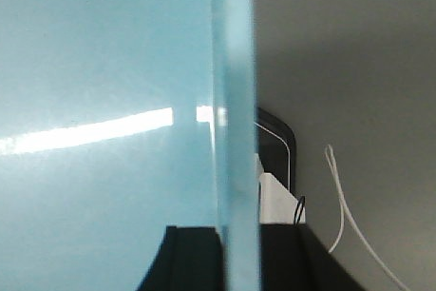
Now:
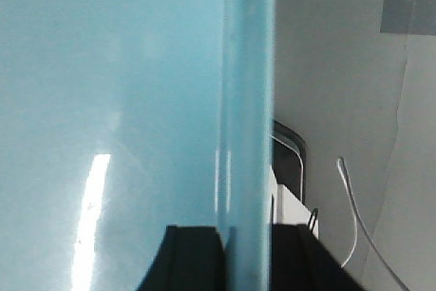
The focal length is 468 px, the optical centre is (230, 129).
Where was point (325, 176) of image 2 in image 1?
[311, 161]
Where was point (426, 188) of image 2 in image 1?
[410, 172]
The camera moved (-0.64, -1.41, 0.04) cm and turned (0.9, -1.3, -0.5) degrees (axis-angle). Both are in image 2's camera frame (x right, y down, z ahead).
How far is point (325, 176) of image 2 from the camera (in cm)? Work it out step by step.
Same point in image 1: (311, 161)
Lens distortion: small
With the camera's turn undone = (311, 161) rotated by (-0.9, 1.3, 0.5) degrees = (322, 169)
Shift in y = 169 - 176 = -7 px, too small to triangulate
Estimated depth ≈ 103.6 cm
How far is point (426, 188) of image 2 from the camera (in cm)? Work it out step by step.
Same point in image 1: (410, 172)
Lens distortion: small
With the camera's turn undone = (410, 172) rotated by (-0.9, 1.3, 0.5) degrees = (422, 181)
Shift in y = 181 - 188 = -7 px, too small to triangulate
Estimated depth ≈ 105.2 cm
